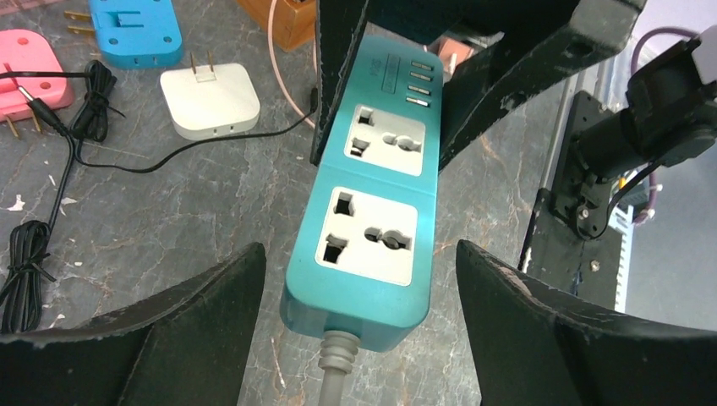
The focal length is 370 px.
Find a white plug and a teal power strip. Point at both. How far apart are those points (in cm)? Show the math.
White plug: at (210, 95), depth ≈ 27.5 cm
Teal power strip: at (357, 288), depth ≈ 11.8 cm
Offset across the image ≈ 15.8 cm
Depth offset = 27.5 - 11.8 = 15.7 cm
Total distance = √(offset across the image² + depth offset²) = √(15.8² + 15.7²) = 22.3 cm
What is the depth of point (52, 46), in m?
0.262
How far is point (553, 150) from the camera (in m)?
0.419
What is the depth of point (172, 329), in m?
0.076
